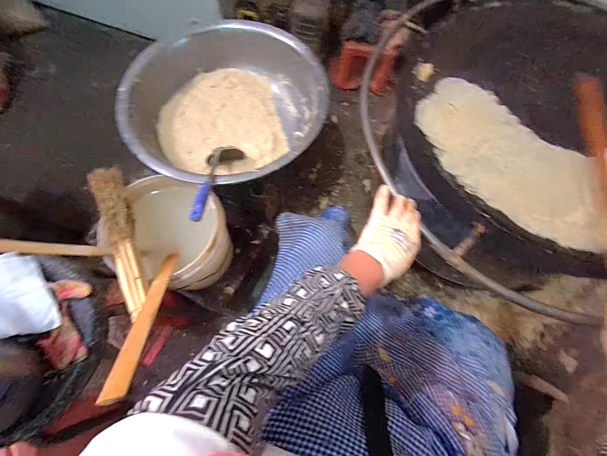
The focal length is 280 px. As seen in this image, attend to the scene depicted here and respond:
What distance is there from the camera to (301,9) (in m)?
1.112

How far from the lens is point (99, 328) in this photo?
461mm

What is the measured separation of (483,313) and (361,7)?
4.107ft

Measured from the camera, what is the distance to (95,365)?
45.8cm

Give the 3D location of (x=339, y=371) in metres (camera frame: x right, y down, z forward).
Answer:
(0.052, 0.207, 0.400)

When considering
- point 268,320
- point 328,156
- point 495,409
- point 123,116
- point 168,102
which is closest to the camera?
point 268,320

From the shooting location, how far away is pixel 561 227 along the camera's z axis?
0.468 m

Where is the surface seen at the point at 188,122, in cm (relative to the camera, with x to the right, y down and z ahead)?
(-33.5, -30.7, 80.9)

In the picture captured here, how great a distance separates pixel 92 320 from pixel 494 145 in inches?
30.09

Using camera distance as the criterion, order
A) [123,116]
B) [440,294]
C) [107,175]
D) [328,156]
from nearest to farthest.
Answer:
1. [107,175]
2. [123,116]
3. [440,294]
4. [328,156]

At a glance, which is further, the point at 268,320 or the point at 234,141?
the point at 234,141

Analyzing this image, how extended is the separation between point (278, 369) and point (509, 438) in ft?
1.380

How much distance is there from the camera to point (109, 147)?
1.179 metres

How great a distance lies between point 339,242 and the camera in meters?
0.493

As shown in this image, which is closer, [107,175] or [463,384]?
[463,384]

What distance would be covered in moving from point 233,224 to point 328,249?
42.1 centimetres

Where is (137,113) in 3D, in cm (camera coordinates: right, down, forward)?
(-44.2, -30.5, 73.7)

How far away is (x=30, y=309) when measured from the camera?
1.412 feet

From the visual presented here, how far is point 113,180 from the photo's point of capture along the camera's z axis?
2.017ft

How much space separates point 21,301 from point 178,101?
2.111ft

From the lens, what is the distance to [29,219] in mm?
1030

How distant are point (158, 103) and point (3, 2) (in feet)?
3.913

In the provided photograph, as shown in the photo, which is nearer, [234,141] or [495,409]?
[495,409]
